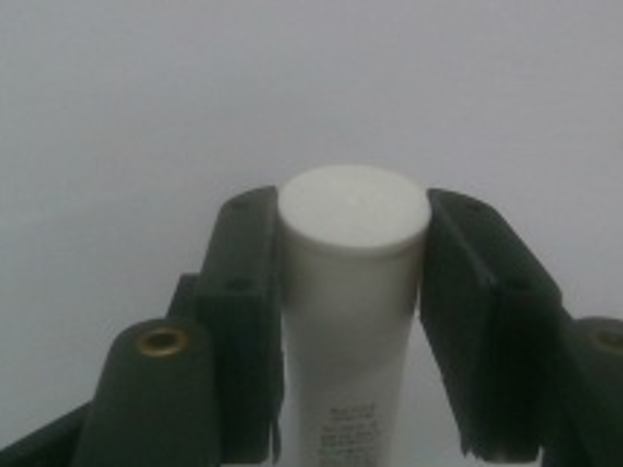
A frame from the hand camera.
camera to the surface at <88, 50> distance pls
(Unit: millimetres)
about 220 mm
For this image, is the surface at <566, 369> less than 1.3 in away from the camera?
no
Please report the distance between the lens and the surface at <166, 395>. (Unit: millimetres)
about 63 mm
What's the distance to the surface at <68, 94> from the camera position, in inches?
about 8.2 in
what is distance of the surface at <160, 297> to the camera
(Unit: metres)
about 0.176 m
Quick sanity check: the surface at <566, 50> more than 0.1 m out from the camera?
yes
